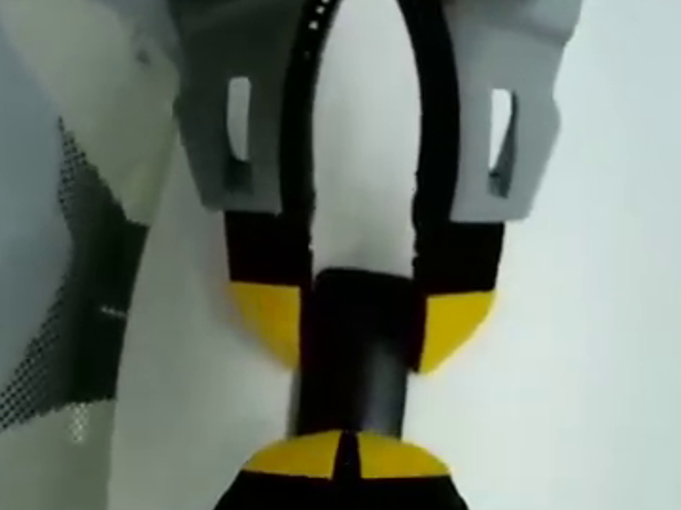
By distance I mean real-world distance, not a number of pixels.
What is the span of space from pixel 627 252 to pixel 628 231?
0.46 inches

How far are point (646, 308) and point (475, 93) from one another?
15.6 cm

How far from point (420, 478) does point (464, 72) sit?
0.292ft

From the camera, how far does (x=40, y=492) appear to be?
1.996 ft

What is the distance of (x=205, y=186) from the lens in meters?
0.096

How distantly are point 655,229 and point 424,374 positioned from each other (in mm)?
149

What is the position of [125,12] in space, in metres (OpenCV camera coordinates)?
(-0.541, -0.602, 0.760)

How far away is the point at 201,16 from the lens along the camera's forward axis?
0.229 ft

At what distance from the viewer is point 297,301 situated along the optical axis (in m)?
0.117

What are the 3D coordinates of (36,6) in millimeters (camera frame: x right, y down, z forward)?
(-647, -517, 537)

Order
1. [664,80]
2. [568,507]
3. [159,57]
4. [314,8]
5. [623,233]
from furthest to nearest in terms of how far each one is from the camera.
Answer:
1. [159,57]
2. [664,80]
3. [623,233]
4. [568,507]
5. [314,8]

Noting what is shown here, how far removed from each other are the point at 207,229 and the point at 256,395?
0.073m

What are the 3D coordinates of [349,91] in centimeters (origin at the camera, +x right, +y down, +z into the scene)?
(0.4, -8.0, 18.5)

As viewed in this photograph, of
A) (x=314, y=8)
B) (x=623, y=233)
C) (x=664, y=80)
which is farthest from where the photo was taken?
(x=664, y=80)

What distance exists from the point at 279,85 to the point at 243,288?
0.193 ft

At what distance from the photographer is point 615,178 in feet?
0.568

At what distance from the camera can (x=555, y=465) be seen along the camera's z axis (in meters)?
0.137

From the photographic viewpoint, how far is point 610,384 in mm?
146

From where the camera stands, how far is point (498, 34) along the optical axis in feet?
0.231

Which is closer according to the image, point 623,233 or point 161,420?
point 161,420

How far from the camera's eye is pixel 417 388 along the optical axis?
0.148 metres

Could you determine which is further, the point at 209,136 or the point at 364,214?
the point at 364,214

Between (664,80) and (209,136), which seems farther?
(664,80)
